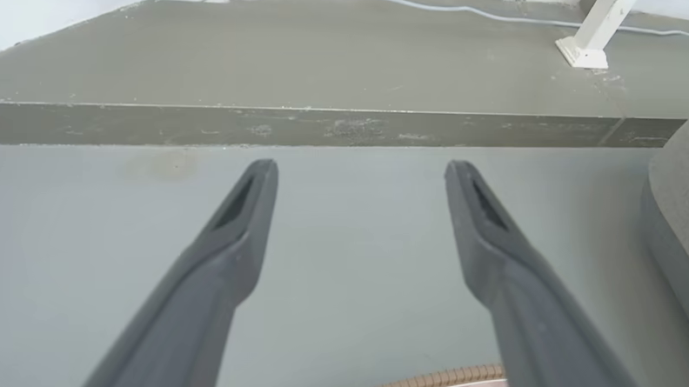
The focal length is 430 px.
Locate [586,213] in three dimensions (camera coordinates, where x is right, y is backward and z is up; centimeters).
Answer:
(35.0, -61.8, -2.9)

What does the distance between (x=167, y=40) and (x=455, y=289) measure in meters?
0.525

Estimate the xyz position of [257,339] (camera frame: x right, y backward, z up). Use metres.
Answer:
(-0.092, -0.467, -0.153)

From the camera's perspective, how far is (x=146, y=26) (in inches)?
24.37

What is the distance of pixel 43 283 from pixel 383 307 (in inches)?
14.70

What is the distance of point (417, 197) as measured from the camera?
0.595 meters

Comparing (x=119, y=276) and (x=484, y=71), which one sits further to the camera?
(x=484, y=71)

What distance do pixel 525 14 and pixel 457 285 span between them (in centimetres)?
56.7

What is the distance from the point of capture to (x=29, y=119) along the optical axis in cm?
52.3

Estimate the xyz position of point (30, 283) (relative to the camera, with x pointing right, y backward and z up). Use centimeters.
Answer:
(-33.8, -46.4, -9.7)

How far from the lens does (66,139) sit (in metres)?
0.556

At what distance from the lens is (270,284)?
0.500 meters

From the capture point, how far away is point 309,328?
48.0cm

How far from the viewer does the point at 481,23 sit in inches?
29.48

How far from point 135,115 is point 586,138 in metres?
0.671

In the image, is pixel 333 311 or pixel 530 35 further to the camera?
pixel 530 35

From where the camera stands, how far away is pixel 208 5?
67.3 centimetres

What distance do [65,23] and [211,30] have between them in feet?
0.668

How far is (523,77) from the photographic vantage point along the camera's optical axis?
0.669 m

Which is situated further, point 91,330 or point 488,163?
point 488,163

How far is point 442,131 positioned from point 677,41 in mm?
607
